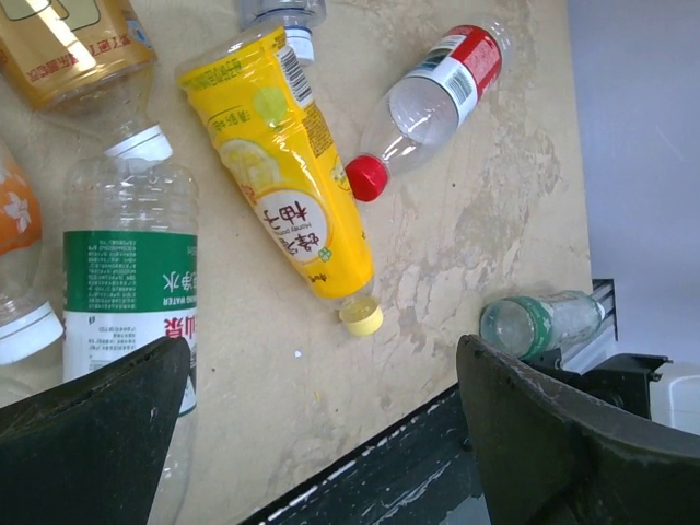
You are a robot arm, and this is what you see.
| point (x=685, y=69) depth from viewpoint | 24.0 in |
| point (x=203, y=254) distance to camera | 11.9 in |
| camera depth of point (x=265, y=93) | 9.9 in |
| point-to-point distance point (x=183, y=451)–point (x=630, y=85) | 28.5 in |
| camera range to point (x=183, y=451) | 9.2 in |
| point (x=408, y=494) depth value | 16.6 in |
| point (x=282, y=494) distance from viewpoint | 13.5 in |
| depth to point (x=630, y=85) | 25.9 in |
